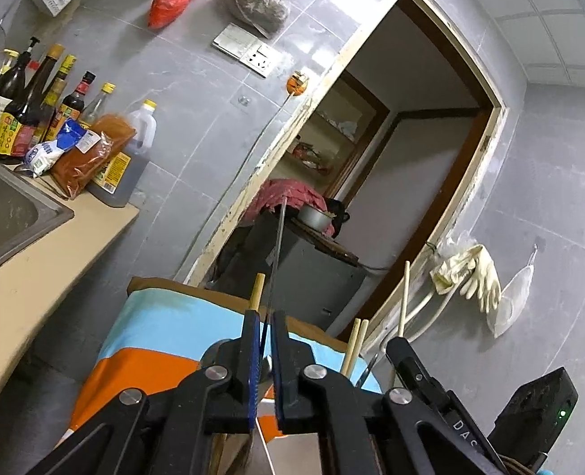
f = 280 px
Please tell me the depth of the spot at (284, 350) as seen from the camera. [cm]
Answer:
The camera is 10 cm from the spot at (284, 350).
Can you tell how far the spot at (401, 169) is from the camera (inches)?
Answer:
About 65 in.
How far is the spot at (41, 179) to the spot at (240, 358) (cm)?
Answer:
Straight line: 60 cm.
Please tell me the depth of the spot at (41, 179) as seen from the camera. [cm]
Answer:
Looks like 38 cm.
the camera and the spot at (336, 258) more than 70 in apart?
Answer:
no
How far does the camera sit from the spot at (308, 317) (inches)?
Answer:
I'd say 54 in.
